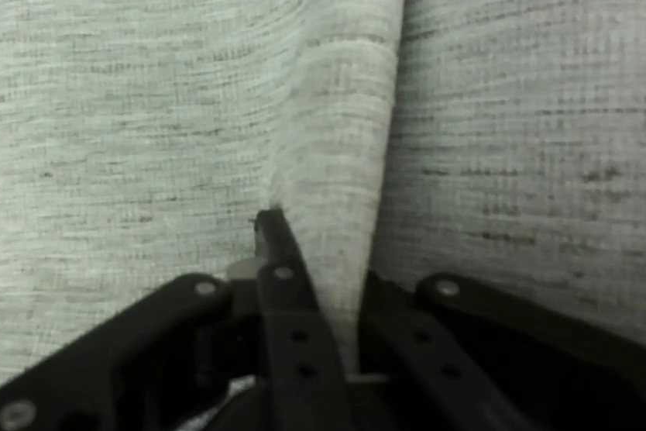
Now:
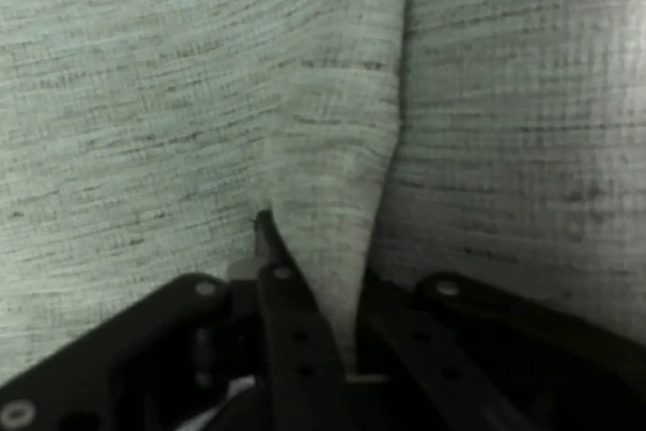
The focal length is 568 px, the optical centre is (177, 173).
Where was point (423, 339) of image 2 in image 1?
on the gripper
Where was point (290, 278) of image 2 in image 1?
on the gripper
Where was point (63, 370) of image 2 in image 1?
on the gripper
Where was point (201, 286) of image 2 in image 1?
on the gripper
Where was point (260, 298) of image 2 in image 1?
on the gripper
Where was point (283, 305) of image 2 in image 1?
on the gripper
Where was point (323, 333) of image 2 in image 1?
on the gripper
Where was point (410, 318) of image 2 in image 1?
on the gripper
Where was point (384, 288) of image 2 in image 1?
on the gripper
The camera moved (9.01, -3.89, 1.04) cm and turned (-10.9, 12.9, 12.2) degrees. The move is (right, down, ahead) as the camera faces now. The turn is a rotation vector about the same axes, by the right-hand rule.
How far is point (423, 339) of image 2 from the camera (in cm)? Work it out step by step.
Same point in image 1: it moves with the camera, so can't triangulate
Estimated depth ≈ 9.7 cm
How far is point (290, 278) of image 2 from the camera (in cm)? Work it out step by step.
Same point in image 1: it moves with the camera, so can't triangulate
Estimated depth ≈ 12.5 cm
